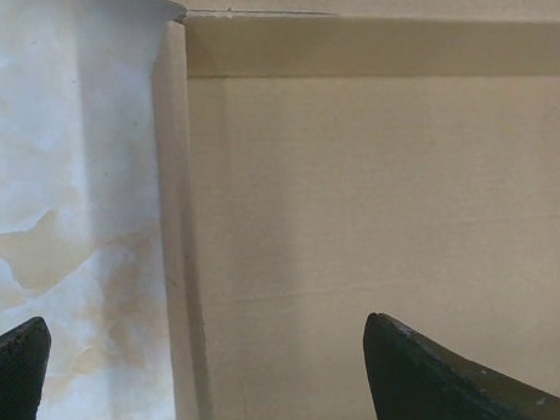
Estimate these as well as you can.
- required lateral move for the box at (434, 129): right
- end effector to the box at (434, 129) axial (inches): 4.9
